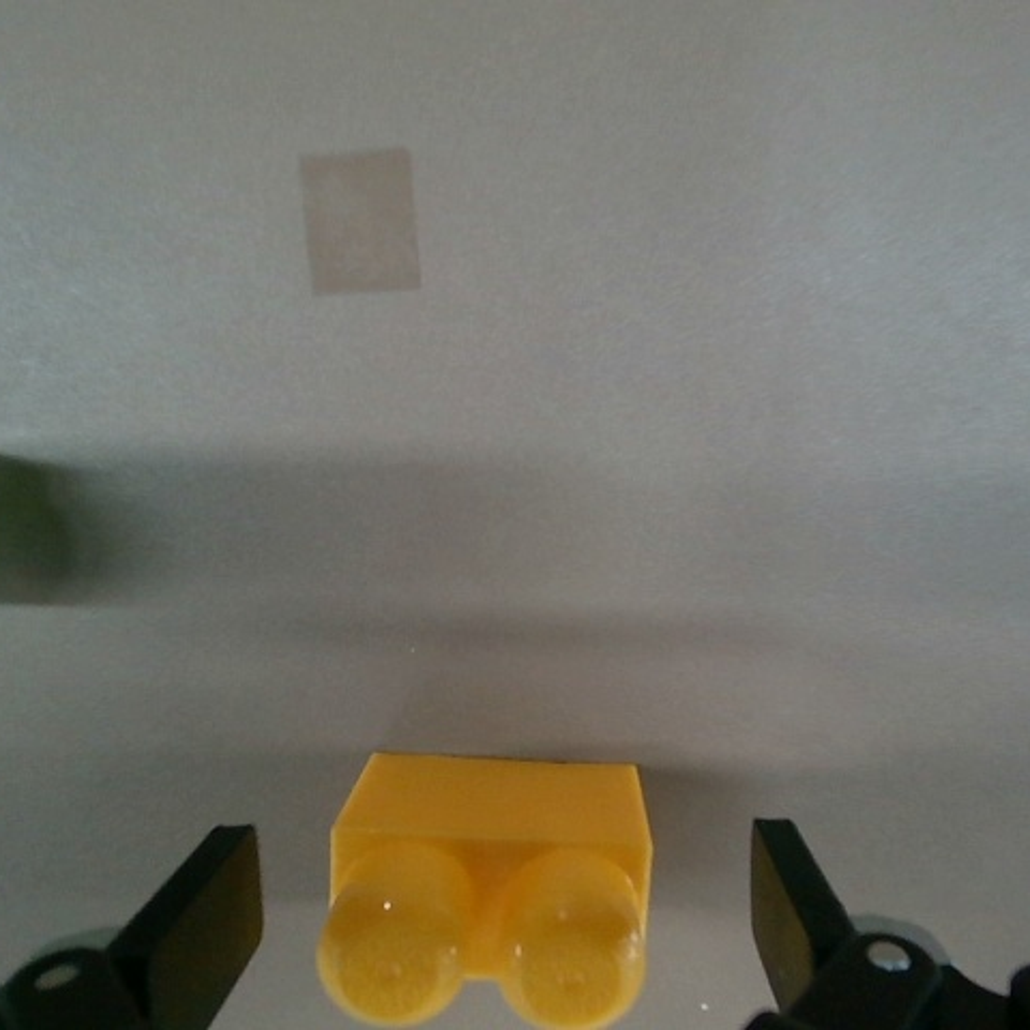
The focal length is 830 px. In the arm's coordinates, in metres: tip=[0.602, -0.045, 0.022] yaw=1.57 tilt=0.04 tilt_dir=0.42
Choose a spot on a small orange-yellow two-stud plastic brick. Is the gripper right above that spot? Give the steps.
Small orange-yellow two-stud plastic brick: at (501, 870)
Going straight down, the gripper lands at: (510, 838)
Offset right in the picture: about -0.002 m
Offset up in the picture: about -0.005 m
Picture right, in the arm's axes = (cos(yaw), sin(yaw)) = (cos(1.57), sin(1.57)) = (0.001, 1.000)
Picture up, in the arm's axes = (-sin(yaw), cos(yaw)) = (-1.000, 0.001)
Move = offset right * picture right + offset up * picture up = -0.002 * (0.001, 1.000) + (-0.005) * (-1.000, 0.001) = (0.005, -0.002) m
Goal = tip + move = (0.602, -0.045) + (0.005, -0.002) = (0.607, -0.047) m
Distance to move = sqrt(0.005^2 + (-0.002)^2) = 0.005 m
Lined up (within 0.02 m)? 0.005 < 0.02, so yes
